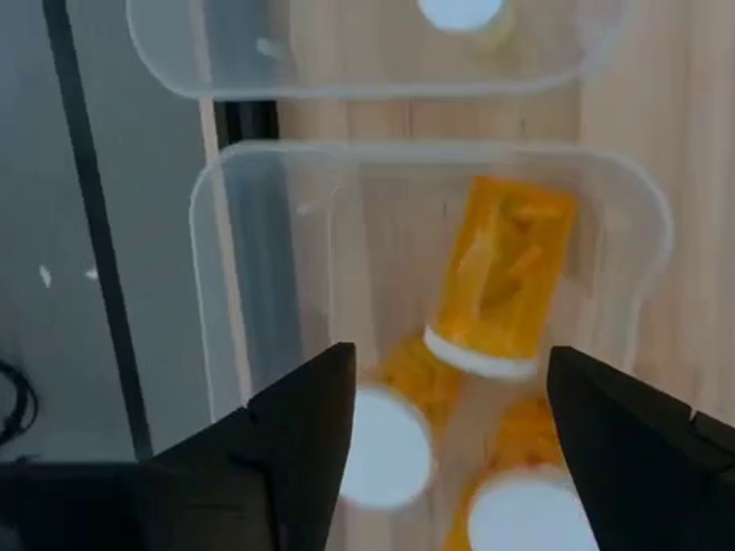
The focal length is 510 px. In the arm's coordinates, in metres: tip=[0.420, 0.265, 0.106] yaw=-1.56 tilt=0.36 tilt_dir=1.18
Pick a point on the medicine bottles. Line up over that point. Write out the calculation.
Medicine bottles: at (505, 277)
Where the gripper would land: (508, 307)
Error right in the image: about -0.002 m
Error up in the image: about 0.009 m
Image right, in the arm's axes = (cos(yaw), sin(yaw)) = (cos(-1.56), sin(-1.56)) = (0.011, -1.000)
Image up, in the arm's axes = (-sin(yaw), cos(yaw)) = (1.000, 0.011)
Move = error right * image right + error up * image up = -0.002 * (0.011, -1.000) + 0.009 * (1.000, 0.011) = (0.009, 0.002) m
Goal = tip + move = (0.420, 0.265) + (0.009, 0.002) = (0.429, 0.267) m
Distance to move = sqrt(0.009^2 + 0.002^2) = 0.009 m
Lined up before moving (within 0.02 m)? 0.009 < 0.02, so yes
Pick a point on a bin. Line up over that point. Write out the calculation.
Bin: at (218, 280)
Where the gripper would land: (508, 307)
Error right in the image: about -0.142 m
Error up in the image: about -0.006 m, ignoring height (the point only appears above the landing spot because of the viewpoint)
Image right, in the arm's axes = (cos(yaw), sin(yaw)) = (cos(-1.56), sin(-1.56)) = (0.011, -1.000)
Image up, in the arm's axes = (-sin(yaw), cos(yaw)) = (1.000, 0.011)
Move = error right * image right + error up * image up = -0.142 * (0.011, -1.000) + (-0.006) * (1.000, 0.011) = (-0.008, 0.142) m
Goal = tip + move = (0.420, 0.265) + (-0.008, 0.142) = (0.412, 0.407) m
Distance to move = sqrt((-0.008)^2 + 0.142^2) = 0.142 m
Lined up before moving (within 0.02 m)? 0.142 >= 0.02, so no
